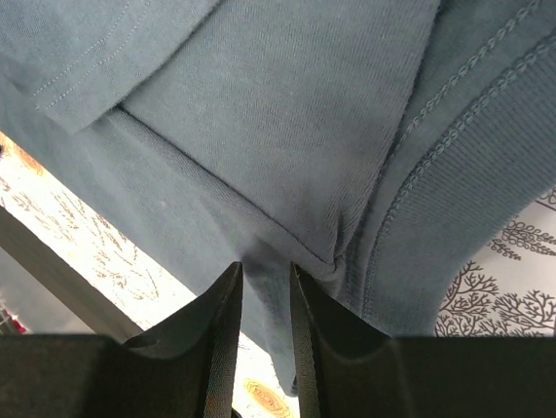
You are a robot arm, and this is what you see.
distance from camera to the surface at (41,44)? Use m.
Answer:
0.146
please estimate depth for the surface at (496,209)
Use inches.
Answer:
3.6
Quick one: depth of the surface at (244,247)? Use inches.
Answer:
6.0
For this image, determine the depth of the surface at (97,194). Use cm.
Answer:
19.8
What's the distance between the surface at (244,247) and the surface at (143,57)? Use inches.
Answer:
3.0
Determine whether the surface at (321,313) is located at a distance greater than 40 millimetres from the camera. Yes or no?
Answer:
yes
